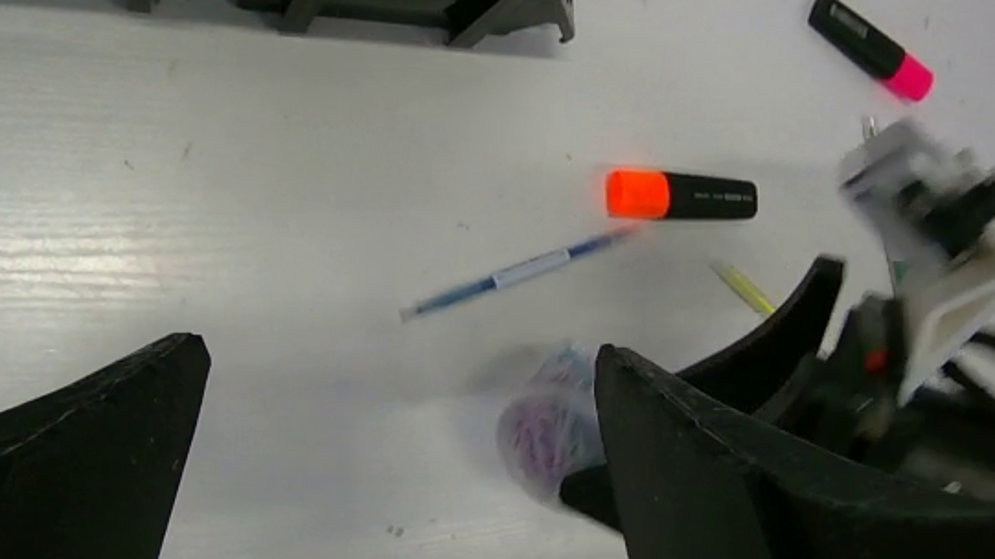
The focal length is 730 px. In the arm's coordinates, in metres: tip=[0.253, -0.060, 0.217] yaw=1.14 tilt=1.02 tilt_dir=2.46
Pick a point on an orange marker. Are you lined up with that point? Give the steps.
Orange marker: at (679, 193)
Where the gripper would land if it went straight down: (250, 345)
Offset right in the picture ~ 0.239 m
Offset up in the picture ~ 0.089 m
Picture right, in the arm's axes = (cos(yaw), sin(yaw)) = (cos(1.14), sin(1.14)) = (0.418, 0.909)
Picture up, in the arm's axes = (-sin(yaw), cos(yaw)) = (-0.909, 0.418)
Move = offset right * picture right + offset up * picture up = 0.239 * (0.418, 0.909) + 0.089 * (-0.909, 0.418) = (0.019, 0.254) m
New position = tip + move = (0.253, -0.060) + (0.019, 0.254) = (0.272, 0.194) m
Distance to move = sqrt(0.019**2 + 0.254**2) = 0.255 m
Lined up (within 0.02 m)? 0.255 >= 0.02, so no
